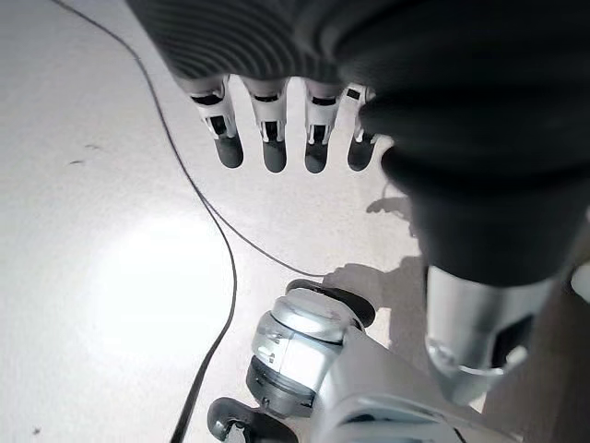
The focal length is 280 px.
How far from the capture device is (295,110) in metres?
0.67

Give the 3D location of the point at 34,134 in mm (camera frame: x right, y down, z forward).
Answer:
(-580, -248, 642)

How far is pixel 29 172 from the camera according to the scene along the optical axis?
0.64 metres

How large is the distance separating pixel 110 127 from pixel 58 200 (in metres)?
0.20

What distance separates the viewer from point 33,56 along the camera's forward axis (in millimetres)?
661

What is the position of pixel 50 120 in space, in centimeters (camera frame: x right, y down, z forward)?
(-54.6, -28.0, 64.4)

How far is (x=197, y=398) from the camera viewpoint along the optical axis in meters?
0.59

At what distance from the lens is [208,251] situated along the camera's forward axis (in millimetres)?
621

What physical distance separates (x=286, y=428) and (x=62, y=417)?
471mm

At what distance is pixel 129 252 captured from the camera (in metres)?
0.62

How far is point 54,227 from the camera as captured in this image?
624 millimetres

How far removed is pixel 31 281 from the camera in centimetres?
61.7

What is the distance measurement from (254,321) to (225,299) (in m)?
0.08

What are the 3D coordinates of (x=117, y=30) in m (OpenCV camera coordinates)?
(-0.407, -0.501, 0.668)

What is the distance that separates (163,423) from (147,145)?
23.42 inches

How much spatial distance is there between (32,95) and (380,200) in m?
0.84

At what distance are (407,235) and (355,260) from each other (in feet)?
0.44

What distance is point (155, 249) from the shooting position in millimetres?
618
